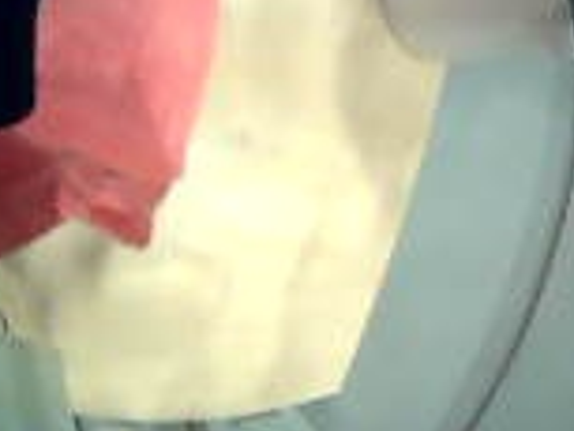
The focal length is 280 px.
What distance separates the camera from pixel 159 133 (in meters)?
0.185

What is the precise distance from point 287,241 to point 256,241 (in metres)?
0.035

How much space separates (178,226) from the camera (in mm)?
255

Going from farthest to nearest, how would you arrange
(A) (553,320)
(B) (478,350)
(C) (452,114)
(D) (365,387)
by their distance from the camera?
(D) (365,387)
(C) (452,114)
(B) (478,350)
(A) (553,320)

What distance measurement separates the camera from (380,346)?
90.8cm

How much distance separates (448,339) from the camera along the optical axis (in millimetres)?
724

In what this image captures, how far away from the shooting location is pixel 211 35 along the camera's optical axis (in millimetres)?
184

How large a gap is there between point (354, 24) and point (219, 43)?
155 millimetres

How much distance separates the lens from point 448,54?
258mm

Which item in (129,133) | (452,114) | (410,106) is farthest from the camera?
(452,114)

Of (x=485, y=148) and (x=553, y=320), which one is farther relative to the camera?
(x=485, y=148)

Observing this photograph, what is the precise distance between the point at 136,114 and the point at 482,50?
33.1 cm

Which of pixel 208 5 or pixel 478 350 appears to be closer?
pixel 208 5

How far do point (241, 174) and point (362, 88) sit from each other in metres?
0.166

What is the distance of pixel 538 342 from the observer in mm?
518

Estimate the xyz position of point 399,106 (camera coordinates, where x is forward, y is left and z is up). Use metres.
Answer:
(0.325, -0.144, 0.139)

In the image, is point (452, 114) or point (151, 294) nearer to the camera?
point (151, 294)

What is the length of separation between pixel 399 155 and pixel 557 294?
1.944 feet

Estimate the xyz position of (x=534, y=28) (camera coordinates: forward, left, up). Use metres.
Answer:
(0.144, -0.212, 0.156)

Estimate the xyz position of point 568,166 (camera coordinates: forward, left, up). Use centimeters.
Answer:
(47.0, -69.1, 8.1)

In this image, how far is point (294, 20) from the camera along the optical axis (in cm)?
23.0

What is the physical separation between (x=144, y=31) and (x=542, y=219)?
2.763ft

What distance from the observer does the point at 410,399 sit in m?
0.799
